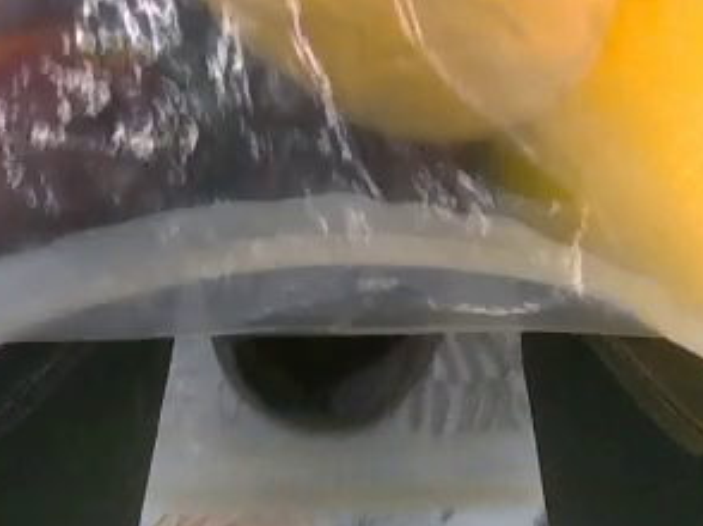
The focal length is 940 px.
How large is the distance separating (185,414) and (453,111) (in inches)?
4.88

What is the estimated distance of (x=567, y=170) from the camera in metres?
0.103

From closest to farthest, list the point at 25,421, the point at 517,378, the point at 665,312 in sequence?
the point at 25,421
the point at 665,312
the point at 517,378

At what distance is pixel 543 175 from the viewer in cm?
10.2

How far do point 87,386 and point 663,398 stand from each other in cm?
6.0

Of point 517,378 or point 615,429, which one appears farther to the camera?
point 517,378

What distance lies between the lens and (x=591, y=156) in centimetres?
10.3

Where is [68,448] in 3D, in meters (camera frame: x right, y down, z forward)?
(-0.029, 0.019, 0.099)

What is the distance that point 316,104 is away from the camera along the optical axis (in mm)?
97

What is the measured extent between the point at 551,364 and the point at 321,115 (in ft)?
0.171

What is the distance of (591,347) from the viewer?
4.27 inches

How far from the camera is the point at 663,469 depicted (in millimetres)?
83

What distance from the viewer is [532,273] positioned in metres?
0.105

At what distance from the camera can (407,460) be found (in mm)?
197

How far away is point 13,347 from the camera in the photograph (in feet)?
0.347

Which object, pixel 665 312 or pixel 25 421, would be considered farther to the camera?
pixel 665 312

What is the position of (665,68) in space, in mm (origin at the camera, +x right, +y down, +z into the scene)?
(35, -22, 104)

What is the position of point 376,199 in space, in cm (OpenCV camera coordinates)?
(0.3, -0.7, 10.0)

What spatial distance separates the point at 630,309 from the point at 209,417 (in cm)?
11.3

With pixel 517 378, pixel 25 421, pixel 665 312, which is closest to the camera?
pixel 25 421

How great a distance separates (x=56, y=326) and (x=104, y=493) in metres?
0.022

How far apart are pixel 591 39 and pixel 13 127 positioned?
62 millimetres
